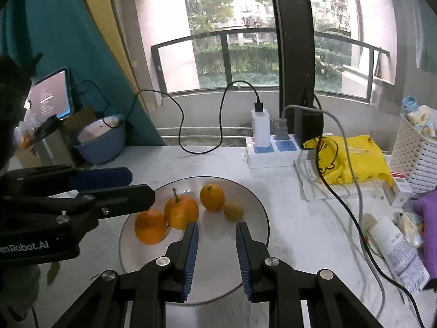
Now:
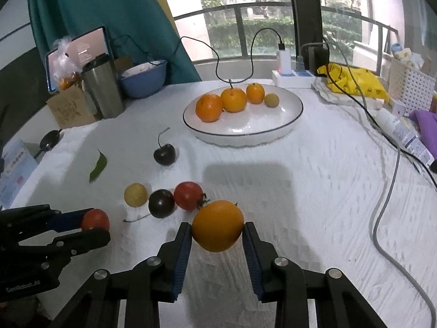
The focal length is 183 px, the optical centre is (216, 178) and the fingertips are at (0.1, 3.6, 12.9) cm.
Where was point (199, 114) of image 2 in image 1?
[138, 234]
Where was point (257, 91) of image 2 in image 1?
[214, 196]
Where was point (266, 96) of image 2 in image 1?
[226, 205]
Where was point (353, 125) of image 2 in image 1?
[339, 244]
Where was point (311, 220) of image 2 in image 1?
out of view
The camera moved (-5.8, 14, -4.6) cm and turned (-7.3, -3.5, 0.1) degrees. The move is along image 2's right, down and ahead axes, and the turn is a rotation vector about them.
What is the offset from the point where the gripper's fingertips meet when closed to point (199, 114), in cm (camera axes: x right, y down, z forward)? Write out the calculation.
Match in image 1: (138, 234)
Lens distortion: too large to triangulate
Estimated depth ≈ 25.9 cm
Right of the camera ≈ -2.5 cm
Down from the camera ≈ -9.6 cm
From the fingertips = (right, down, depth) - fingertips = (-2.5, -9.6, 25.9) - (0.1, 3.6, 12.9) = (-2.6, -13.2, 13.0) cm
Is that point where the fingertips would close? no
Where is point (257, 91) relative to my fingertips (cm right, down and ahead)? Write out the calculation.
Match in image 1: (214, 196)
Lens distortion: too large to triangulate
Estimated depth ≈ 27.1 cm
Right of the camera ≈ 6.8 cm
Down from the camera ≈ -14.4 cm
From the fingertips = (right, down, depth) - fingertips = (6.8, -14.4, 27.1) - (0.1, 3.6, 12.9) = (6.7, -18.0, 14.2) cm
Is that point where the fingertips would close? no
